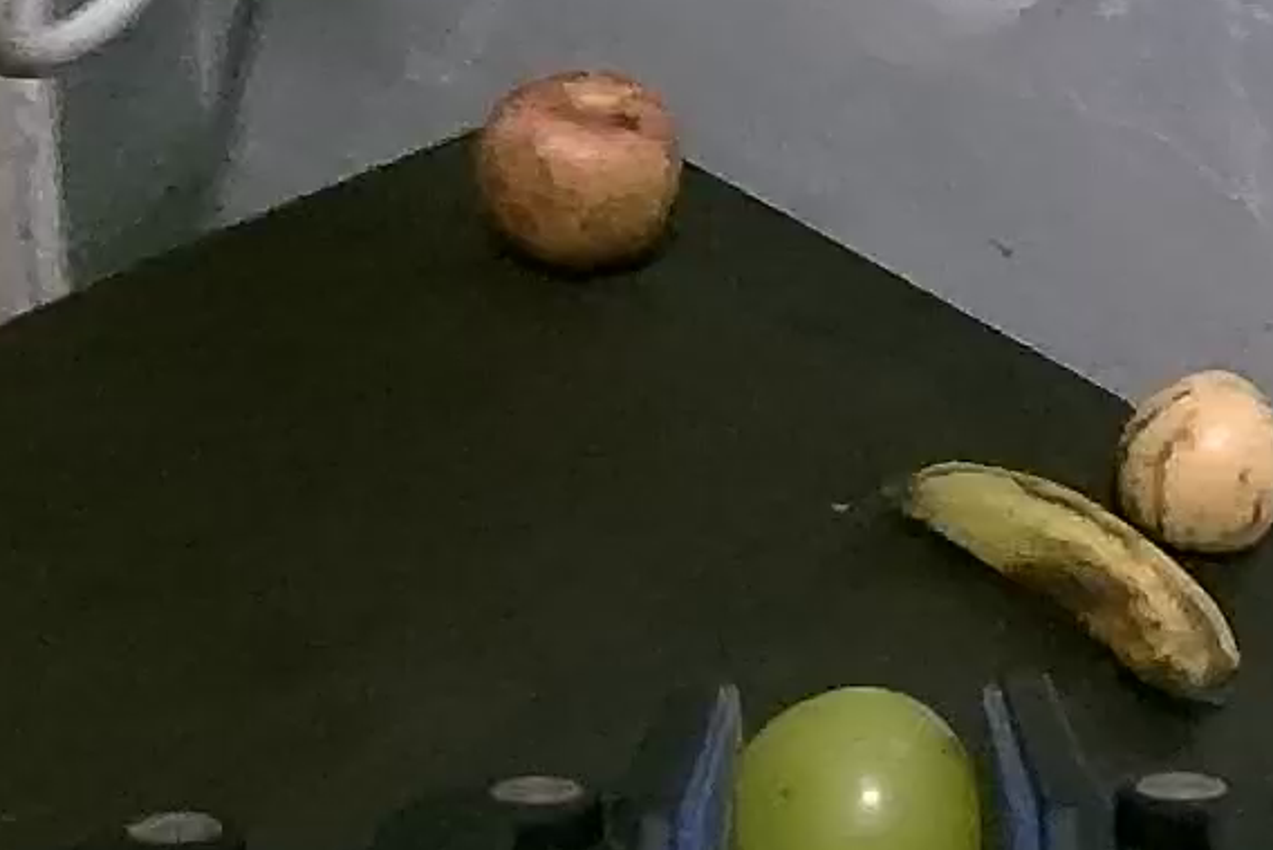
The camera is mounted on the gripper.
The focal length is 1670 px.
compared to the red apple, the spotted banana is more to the right in this shot.
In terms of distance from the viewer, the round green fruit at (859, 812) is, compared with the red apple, closer.
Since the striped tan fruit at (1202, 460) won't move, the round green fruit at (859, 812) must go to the right in the image to meet it.
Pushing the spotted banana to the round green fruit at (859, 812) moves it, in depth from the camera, closer
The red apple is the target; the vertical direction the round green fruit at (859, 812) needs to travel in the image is up.
